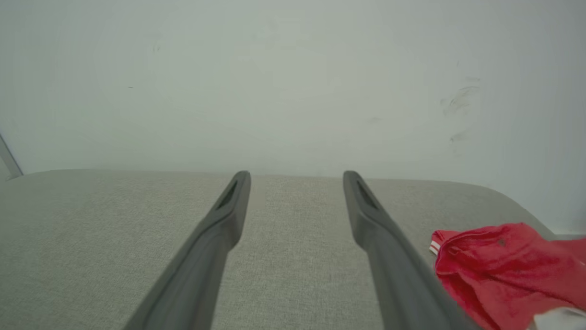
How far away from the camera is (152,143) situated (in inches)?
27.17

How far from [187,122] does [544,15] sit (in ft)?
2.797

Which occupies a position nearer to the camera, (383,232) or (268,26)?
(383,232)

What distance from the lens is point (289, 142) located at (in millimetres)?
629

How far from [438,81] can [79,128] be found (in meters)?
1.021

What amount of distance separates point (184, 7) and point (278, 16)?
0.223 metres

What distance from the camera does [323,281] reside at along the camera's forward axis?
24.4 centimetres

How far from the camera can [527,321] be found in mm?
174

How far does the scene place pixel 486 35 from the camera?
0.468 meters

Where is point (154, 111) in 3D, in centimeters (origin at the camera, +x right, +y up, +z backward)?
(-38.8, 15.0, -64.9)

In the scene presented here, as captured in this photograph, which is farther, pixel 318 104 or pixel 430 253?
pixel 318 104

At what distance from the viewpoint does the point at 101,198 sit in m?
0.410

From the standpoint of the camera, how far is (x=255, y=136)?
635 mm

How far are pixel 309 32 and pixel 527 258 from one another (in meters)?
0.528

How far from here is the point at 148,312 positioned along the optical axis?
53 mm

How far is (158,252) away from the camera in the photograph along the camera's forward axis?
11.34 inches

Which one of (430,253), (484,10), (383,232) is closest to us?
(383,232)

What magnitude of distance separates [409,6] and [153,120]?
2.274 ft

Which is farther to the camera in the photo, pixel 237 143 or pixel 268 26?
pixel 237 143

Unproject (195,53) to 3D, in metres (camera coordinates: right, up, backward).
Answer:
(-0.240, 0.275, -0.570)

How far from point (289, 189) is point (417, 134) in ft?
1.220

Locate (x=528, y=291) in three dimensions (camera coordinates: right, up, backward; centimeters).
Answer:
(22.4, -12.0, -20.7)

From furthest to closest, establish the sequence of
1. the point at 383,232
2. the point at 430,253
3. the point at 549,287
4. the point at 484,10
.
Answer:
the point at 484,10
the point at 430,253
the point at 549,287
the point at 383,232
